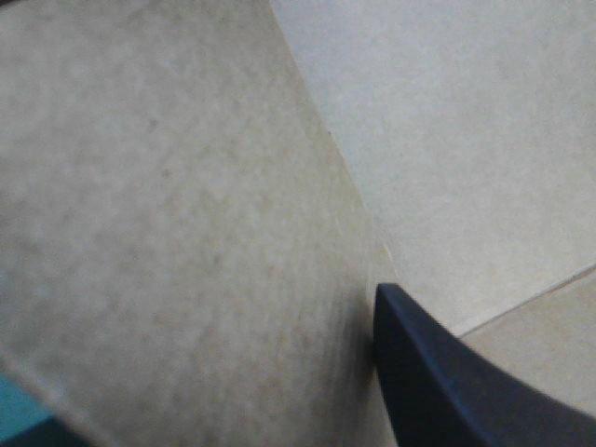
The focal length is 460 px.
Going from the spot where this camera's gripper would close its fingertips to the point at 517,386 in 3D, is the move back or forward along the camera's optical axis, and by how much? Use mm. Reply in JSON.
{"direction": "back", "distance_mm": 48}

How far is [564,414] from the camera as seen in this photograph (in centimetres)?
6.3

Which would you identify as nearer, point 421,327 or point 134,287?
point 134,287

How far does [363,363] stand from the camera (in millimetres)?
117

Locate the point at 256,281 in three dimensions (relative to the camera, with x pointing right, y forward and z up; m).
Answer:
(-0.007, 0.079, -0.014)

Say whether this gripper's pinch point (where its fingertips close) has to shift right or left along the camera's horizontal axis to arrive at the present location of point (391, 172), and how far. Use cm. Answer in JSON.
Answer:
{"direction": "right", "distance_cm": 4.0}

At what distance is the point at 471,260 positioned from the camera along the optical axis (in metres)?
0.204

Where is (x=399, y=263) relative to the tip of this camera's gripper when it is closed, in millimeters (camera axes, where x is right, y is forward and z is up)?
(44, 81, 4)

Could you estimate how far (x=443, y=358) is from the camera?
0.267 ft

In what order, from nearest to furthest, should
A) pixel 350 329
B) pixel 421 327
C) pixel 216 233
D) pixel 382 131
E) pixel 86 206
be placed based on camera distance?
pixel 86 206, pixel 216 233, pixel 421 327, pixel 350 329, pixel 382 131

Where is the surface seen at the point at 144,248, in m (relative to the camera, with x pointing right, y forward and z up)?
(-0.019, 0.058, -0.006)

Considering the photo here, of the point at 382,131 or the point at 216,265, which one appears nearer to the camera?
the point at 216,265

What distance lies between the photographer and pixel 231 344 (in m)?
0.067

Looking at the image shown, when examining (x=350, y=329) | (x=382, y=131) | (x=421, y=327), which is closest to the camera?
(x=421, y=327)

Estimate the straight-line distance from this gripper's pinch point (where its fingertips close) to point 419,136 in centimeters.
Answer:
10.7

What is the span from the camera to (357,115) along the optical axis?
0.627 ft

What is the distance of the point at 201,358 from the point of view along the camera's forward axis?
0.201ft

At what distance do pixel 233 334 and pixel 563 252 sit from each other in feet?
0.612

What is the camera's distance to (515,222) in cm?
20.2

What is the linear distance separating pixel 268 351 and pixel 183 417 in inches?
0.84

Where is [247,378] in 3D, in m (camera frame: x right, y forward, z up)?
(-0.007, 0.069, -0.027)

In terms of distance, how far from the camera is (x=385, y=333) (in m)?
0.106

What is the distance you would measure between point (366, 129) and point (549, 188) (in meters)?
0.084

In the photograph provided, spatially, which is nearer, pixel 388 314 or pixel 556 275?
pixel 388 314

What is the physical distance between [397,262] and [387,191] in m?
0.032

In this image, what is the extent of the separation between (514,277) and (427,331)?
0.135 meters

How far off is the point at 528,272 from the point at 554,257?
1.3 centimetres
